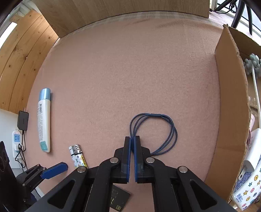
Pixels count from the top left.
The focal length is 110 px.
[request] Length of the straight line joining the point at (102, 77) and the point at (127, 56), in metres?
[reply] Around 0.053m.
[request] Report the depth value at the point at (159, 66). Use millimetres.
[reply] It's roughly 140mm from the lens.
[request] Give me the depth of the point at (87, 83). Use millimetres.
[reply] It's 172mm away.
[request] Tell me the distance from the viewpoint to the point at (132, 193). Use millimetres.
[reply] The point at (132, 193) sits about 105mm away.
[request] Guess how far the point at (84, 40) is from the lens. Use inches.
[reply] Maybe 8.8in.
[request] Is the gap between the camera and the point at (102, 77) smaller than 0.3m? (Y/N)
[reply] Y
